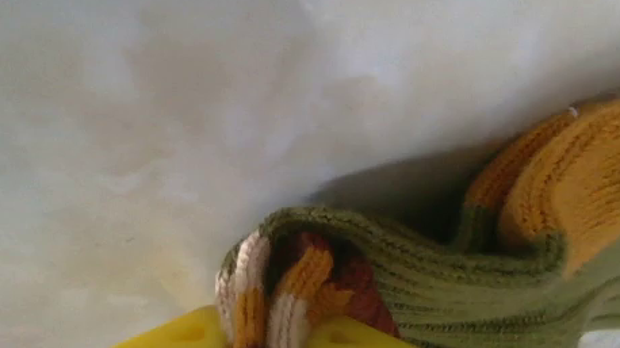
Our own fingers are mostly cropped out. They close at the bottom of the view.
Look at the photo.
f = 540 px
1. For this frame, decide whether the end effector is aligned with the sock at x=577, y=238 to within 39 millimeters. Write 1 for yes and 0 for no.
0
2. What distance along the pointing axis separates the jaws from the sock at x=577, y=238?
0.011 meters.
